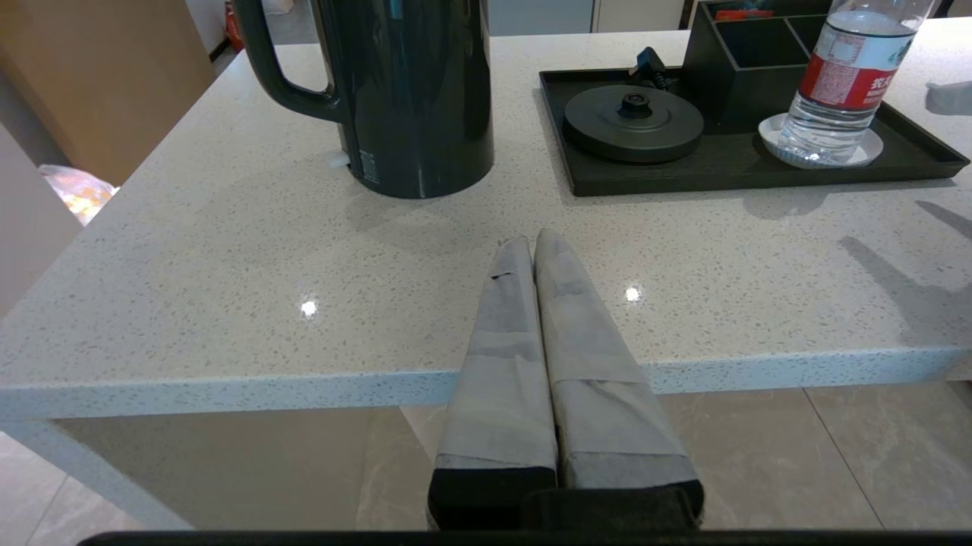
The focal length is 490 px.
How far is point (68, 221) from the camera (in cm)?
159.3
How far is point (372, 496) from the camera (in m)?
1.131
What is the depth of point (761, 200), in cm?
43.6
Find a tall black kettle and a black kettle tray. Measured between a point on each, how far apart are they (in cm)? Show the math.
Tall black kettle: pixel (403, 97), depth ≈ 38.8 cm
Black kettle tray: pixel (730, 164), depth ≈ 47.3 cm
Gap across the image ≈ 30.3 cm
Depth gap = 47.3 − 38.8 = 8.5 cm
Total distance = √(gap across the image² + depth gap²) = √(30.3² + 8.5²) = 31.5 cm
